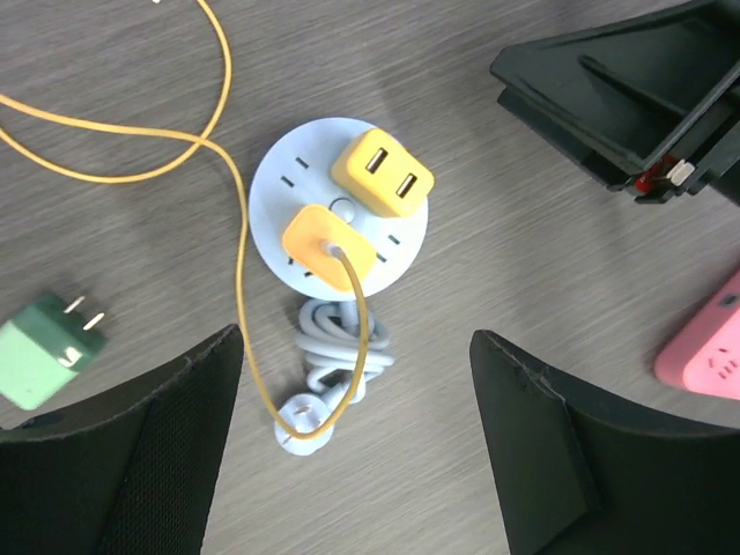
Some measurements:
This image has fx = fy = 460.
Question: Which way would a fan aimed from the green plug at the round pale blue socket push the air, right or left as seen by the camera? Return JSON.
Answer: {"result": "right"}

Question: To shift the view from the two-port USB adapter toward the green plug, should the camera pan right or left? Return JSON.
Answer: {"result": "left"}

